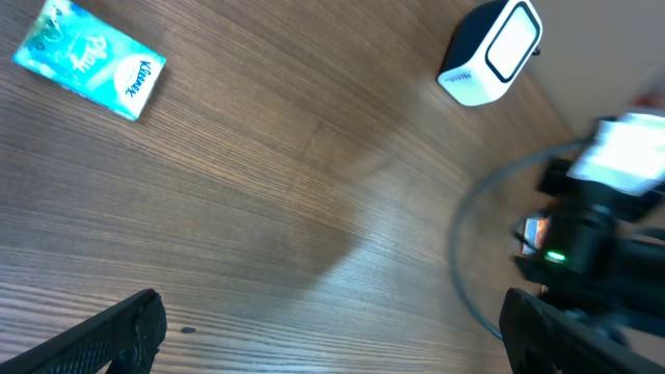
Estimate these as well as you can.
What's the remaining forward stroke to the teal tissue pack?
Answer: 16.6 centimeters.
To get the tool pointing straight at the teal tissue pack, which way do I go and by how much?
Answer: Left: 17.0 centimeters, up: 5.7 centimeters.
